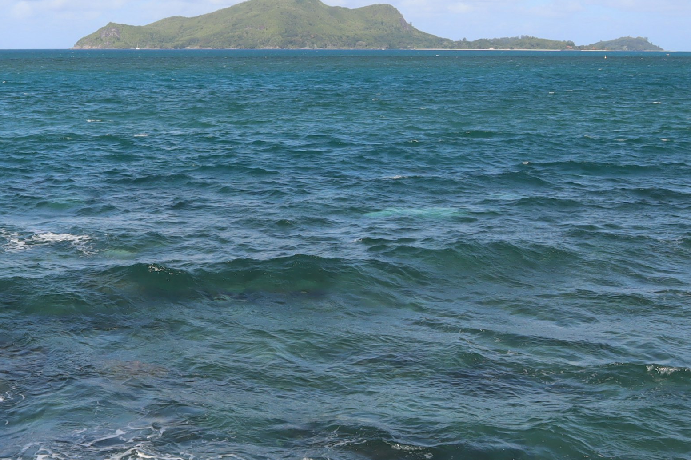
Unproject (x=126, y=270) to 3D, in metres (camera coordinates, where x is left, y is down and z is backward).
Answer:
(5.26, 0.97, -21.52)

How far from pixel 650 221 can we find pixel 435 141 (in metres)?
20.9

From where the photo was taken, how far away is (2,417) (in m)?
14.0

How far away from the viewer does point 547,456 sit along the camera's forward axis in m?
13.6

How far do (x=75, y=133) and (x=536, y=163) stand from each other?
25821mm

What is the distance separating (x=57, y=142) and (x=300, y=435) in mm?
36492

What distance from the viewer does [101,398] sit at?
1493cm

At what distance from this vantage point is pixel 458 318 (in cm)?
1930

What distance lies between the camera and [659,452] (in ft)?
45.5

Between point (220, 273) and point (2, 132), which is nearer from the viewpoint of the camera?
point (220, 273)

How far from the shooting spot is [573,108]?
7236 centimetres

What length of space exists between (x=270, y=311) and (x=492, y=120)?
143 feet

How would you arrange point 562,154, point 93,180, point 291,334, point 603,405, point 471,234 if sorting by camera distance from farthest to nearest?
point 562,154
point 93,180
point 471,234
point 291,334
point 603,405

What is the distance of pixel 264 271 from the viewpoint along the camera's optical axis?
22.0 meters

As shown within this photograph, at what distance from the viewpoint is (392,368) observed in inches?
652

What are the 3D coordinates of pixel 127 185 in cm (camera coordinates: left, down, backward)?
(819, -167, -3343)

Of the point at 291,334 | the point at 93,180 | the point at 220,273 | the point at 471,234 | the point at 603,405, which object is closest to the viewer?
the point at 603,405

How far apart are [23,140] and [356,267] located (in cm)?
3060

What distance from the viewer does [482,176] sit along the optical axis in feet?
120

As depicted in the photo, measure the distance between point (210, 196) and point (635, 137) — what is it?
28.8 meters

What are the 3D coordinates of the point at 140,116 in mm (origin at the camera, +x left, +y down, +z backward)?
(14403, -7943, -62230)

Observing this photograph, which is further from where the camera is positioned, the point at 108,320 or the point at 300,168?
the point at 300,168

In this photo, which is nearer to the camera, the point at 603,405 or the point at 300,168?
the point at 603,405
